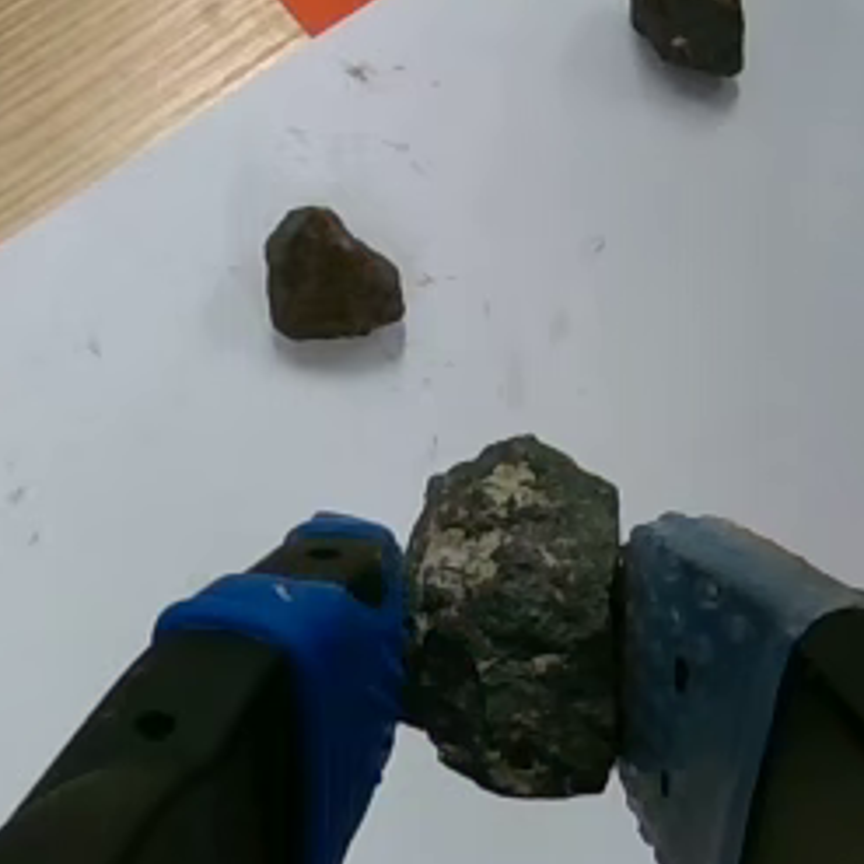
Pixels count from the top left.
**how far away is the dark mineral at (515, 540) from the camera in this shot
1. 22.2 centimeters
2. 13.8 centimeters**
2

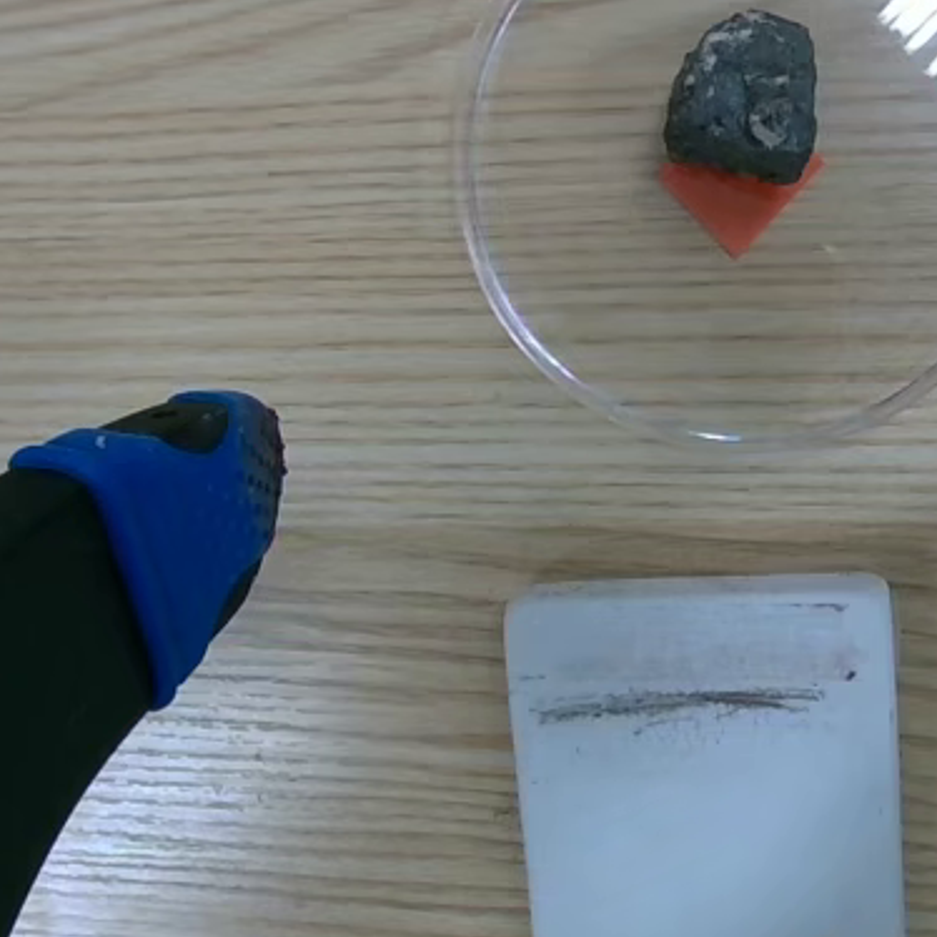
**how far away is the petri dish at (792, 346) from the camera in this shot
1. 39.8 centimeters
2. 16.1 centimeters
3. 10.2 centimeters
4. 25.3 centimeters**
2

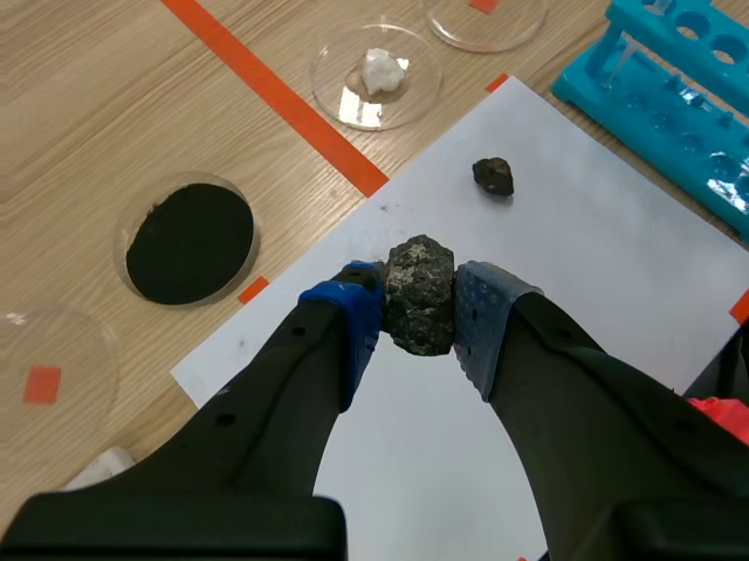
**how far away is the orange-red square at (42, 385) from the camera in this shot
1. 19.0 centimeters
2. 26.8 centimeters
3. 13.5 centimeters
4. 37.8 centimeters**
2

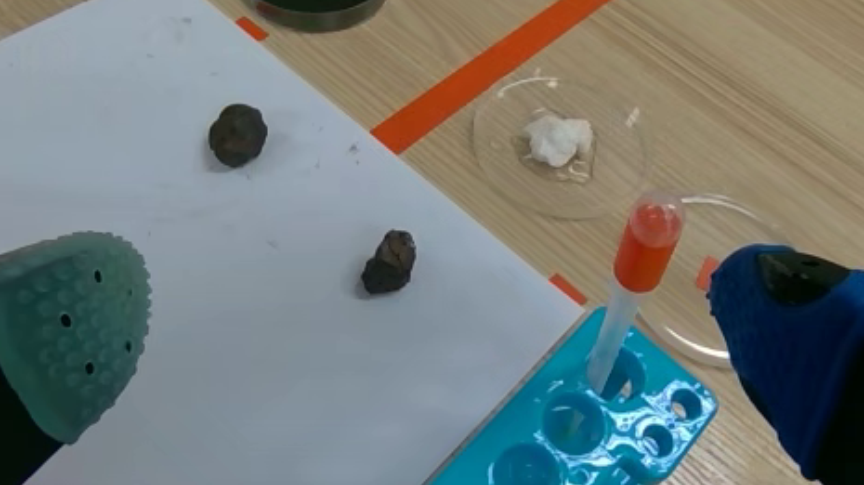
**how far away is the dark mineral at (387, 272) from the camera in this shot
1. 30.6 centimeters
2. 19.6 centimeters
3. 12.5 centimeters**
1

